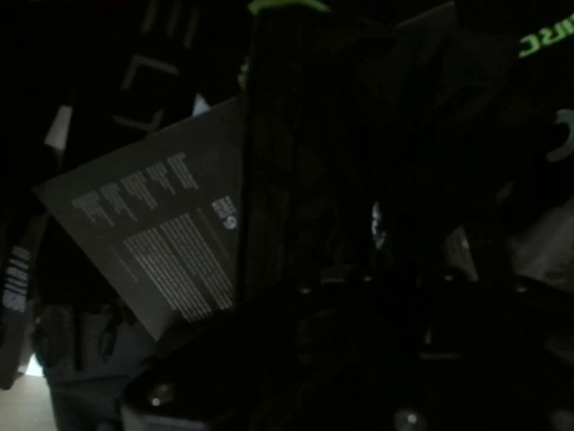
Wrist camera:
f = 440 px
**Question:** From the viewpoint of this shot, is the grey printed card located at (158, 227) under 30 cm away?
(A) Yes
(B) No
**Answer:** (A)

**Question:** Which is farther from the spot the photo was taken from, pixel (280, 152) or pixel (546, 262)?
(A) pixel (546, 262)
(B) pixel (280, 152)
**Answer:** (A)

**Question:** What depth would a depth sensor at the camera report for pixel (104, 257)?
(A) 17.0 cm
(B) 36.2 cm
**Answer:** (A)

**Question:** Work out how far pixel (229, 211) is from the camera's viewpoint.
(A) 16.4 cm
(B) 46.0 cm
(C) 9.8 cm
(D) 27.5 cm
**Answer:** (A)

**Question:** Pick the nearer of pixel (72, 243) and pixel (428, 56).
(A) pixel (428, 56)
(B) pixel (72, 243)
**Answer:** (A)

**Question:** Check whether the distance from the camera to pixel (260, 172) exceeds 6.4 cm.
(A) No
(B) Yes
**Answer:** (B)

